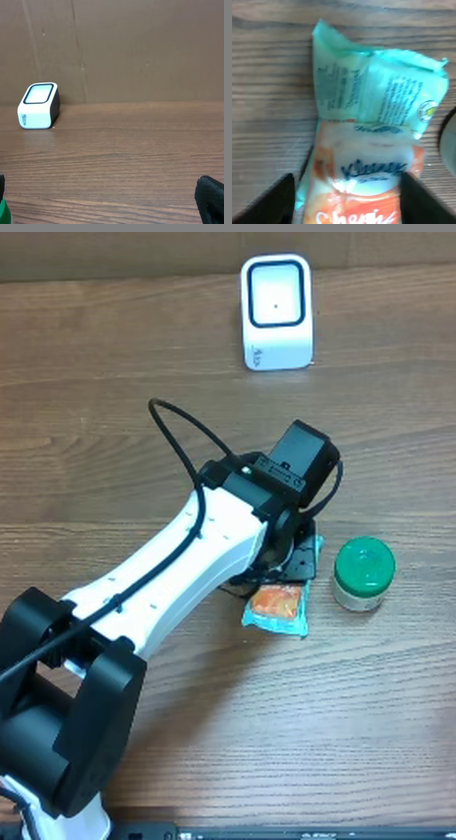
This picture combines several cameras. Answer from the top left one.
Does the white scanner @ (x=38, y=106) lie on the left-hand or right-hand side of the gripper?

left

Along the gripper's pointing direction, how far is the fingertip plane from the white scanner @ (x=38, y=106) in centimetres? Round it.

around 40 cm

